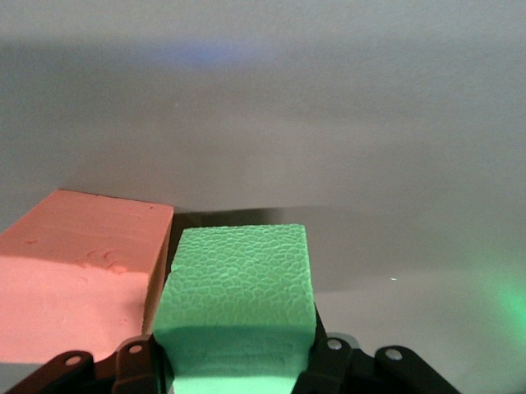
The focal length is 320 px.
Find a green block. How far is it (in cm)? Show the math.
Position in the image: (236, 315)
Edges: (160, 301), (313, 301)
Size in the image = 313 − 160 = 153 px
True size ≈ 5.7 cm
Depth = focal length × true size ÷ size in the image = 320 × 5.7 ÷ 153 = 11.9 cm
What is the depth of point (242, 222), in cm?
18.9
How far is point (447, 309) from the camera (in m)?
0.255
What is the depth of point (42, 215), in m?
0.144
